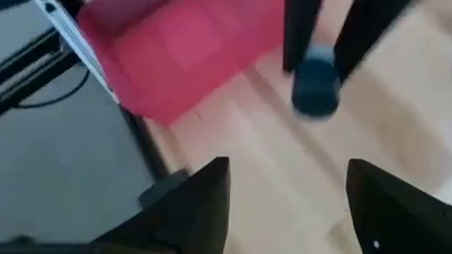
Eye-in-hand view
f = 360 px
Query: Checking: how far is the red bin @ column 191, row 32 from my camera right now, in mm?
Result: 462 millimetres
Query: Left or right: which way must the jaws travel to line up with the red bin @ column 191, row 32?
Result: left
